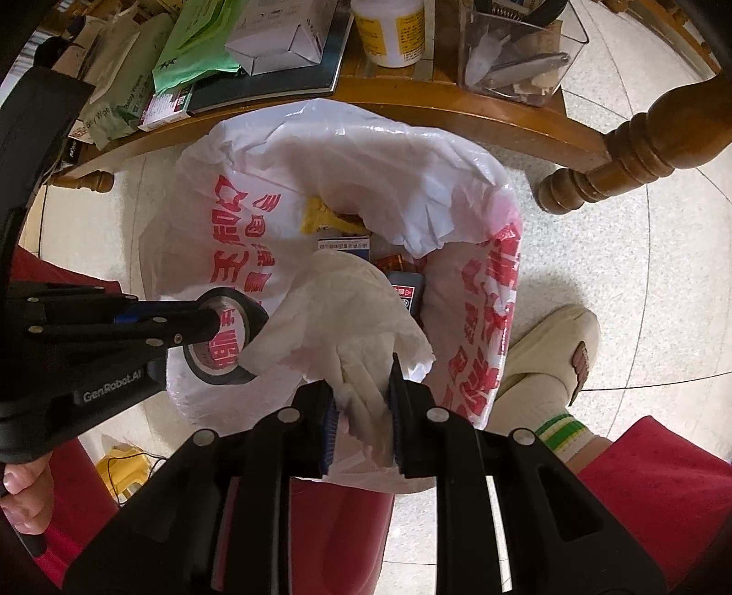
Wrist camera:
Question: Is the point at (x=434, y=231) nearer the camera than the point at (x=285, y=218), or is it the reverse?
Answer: point at (x=434, y=231)

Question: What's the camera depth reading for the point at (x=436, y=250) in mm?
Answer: 243

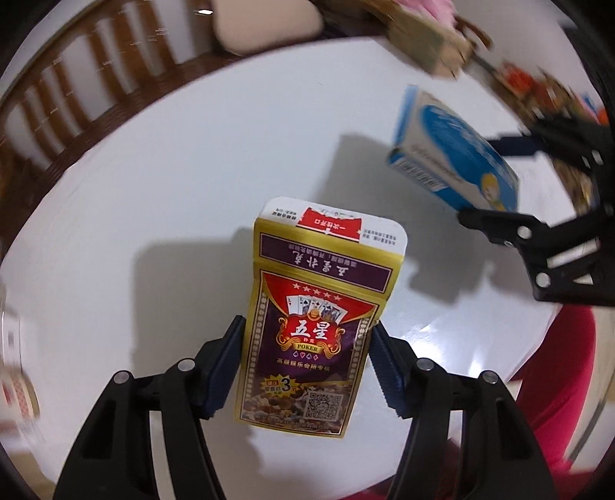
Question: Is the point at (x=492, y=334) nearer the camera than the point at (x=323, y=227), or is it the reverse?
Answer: point at (x=323, y=227)

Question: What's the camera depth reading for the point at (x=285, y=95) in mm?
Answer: 205

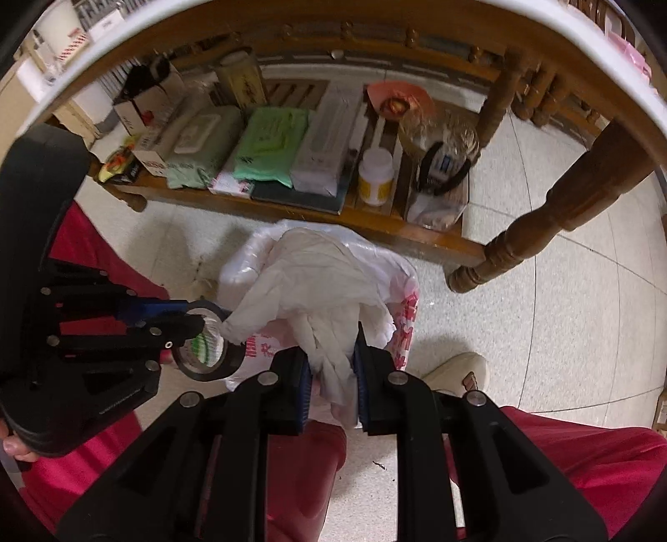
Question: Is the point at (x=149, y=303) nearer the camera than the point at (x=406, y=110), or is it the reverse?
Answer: point at (x=149, y=303)

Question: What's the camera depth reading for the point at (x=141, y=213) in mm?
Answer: 622

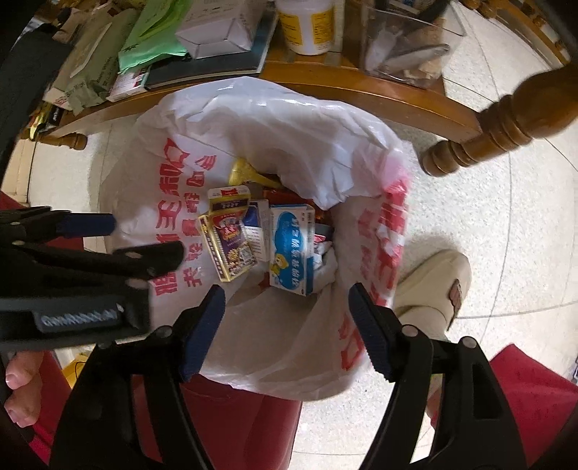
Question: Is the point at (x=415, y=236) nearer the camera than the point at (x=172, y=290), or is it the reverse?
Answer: point at (x=172, y=290)

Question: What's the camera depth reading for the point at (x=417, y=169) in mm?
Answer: 319

